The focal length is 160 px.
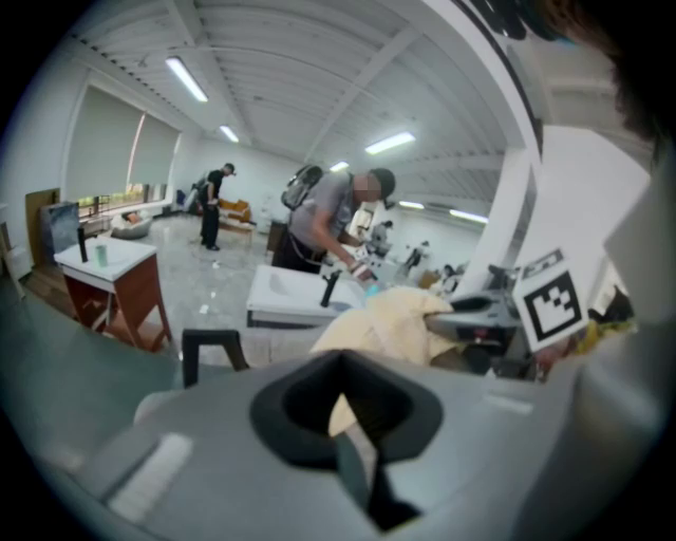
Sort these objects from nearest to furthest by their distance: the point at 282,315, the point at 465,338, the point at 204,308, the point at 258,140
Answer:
the point at 465,338, the point at 282,315, the point at 204,308, the point at 258,140

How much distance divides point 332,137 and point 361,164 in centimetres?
142.9

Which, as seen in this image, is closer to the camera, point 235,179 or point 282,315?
point 282,315

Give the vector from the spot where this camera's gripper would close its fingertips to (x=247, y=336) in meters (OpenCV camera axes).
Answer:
(-0.203, 0.089, 0.187)

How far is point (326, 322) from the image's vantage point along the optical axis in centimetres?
75.2

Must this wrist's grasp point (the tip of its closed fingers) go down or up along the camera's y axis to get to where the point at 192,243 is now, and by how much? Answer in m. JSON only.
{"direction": "up", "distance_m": 0.558}

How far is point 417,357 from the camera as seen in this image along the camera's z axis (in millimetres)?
174

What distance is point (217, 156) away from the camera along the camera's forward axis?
3689mm

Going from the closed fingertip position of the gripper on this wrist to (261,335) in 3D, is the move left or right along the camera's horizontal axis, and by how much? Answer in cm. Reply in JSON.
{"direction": "left", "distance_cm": 17.5}

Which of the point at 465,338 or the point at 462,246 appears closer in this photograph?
the point at 465,338

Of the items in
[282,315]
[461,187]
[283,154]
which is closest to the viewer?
[282,315]

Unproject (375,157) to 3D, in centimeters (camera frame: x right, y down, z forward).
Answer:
(90.9, -282.5, 345.8)

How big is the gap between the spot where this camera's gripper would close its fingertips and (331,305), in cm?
68.3

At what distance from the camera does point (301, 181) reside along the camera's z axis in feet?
3.353

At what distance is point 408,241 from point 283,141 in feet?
17.322

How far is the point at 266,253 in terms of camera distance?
3189 mm

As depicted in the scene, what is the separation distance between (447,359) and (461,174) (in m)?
3.815

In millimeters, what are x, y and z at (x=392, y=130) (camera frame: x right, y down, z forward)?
(893, -2356, 2089)

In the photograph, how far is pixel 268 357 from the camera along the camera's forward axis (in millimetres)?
314

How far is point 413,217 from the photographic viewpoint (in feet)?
17.929

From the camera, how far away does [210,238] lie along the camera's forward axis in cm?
236.9

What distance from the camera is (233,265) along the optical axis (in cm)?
227.3

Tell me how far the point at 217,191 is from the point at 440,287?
337.1cm

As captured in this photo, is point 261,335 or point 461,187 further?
point 461,187

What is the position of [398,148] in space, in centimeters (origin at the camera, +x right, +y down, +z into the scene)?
(118.1, -242.4, 259.6)

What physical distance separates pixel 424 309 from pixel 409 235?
19.891ft

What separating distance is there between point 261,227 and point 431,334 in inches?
215.26
